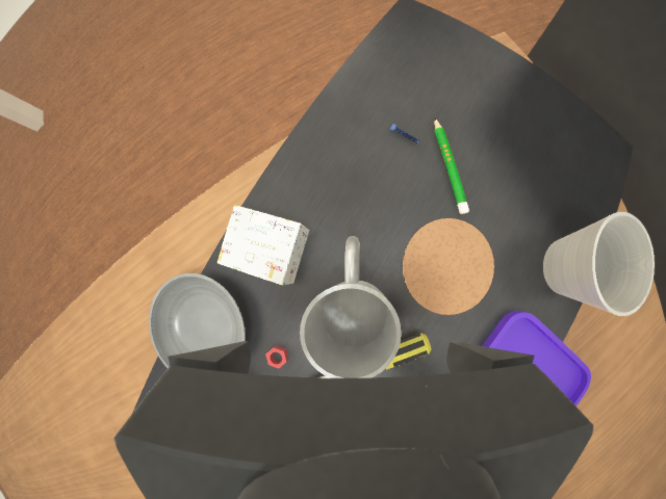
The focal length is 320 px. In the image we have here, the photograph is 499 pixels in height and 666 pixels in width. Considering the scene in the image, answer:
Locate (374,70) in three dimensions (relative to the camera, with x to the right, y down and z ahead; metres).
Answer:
(0.047, -0.205, 0.320)

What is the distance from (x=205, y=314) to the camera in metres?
0.32

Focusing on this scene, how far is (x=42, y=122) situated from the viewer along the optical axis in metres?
1.32

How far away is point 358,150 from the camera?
0.32 m

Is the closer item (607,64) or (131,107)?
(607,64)

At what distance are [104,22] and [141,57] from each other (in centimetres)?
73.1

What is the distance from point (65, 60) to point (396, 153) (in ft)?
8.32

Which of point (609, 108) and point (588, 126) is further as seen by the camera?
point (609, 108)

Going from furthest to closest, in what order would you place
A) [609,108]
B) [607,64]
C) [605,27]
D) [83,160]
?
[83,160]
[609,108]
[607,64]
[605,27]

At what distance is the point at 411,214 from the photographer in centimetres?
30.5

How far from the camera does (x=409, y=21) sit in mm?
321

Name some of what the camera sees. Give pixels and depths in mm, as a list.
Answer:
- box (263, 245): 270 mm
- bowl (193, 316): 316 mm
- screwdriver (410, 350): 274 mm
- pen (451, 168): 295 mm
- mug (351, 325): 299 mm
- bolt (404, 133): 306 mm

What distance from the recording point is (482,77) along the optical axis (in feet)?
1.01

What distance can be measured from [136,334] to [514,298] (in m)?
0.43

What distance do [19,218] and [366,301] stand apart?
2272mm

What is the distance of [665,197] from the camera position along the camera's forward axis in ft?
1.00

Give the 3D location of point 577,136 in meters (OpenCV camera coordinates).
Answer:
(0.299, -0.138, 0.290)

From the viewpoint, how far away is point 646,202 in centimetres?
35.2
